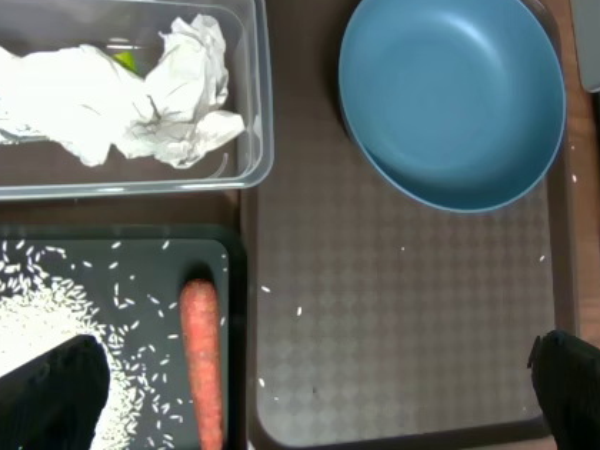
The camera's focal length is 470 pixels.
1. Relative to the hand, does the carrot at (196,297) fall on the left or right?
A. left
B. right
A
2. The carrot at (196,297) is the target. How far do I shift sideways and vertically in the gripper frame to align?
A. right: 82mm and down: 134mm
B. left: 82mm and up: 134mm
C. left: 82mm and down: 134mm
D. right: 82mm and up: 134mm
C
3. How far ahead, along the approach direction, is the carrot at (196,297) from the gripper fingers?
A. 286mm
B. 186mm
B
